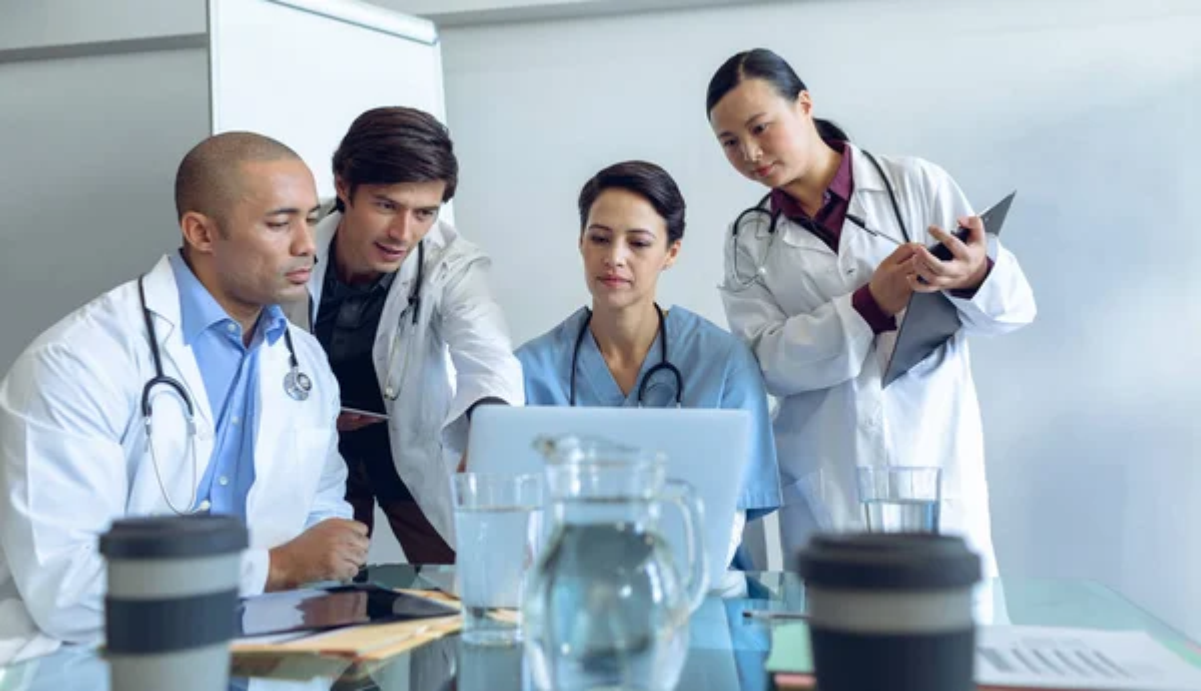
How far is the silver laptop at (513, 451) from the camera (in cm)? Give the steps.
Opposite edges: (466, 470), (745, 477)
True size ≈ 31.9 cm
Apparent size = √((745 − 466)² + (477 − 470)²) = 279 px
Focal length ≈ 1100 px
Distance from the camera = focal length × true size ÷ apparent size = 1100 × 31.9 ÷ 279 = 125.8 cm
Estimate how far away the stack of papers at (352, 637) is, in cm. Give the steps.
Opposite edges: (237, 655), (441, 594)
True size ≈ 19.2 cm
Apparent size = √((441 − 237)² + (655 − 594)²) = 213 px
Distance from the camera = focal length × true size ÷ apparent size = 1100 × 19.2 ÷ 213 = 99.2 cm
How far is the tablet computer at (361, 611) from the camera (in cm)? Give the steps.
Opposite edges: (237, 626), (456, 606)
True size ≈ 23.5 cm
Apparent size = √((456 − 237)² + (626 − 606)²) = 220 px
Distance from the camera = focal length × true size ÷ apparent size = 1100 × 23.5 ÷ 220 = 117.5 cm
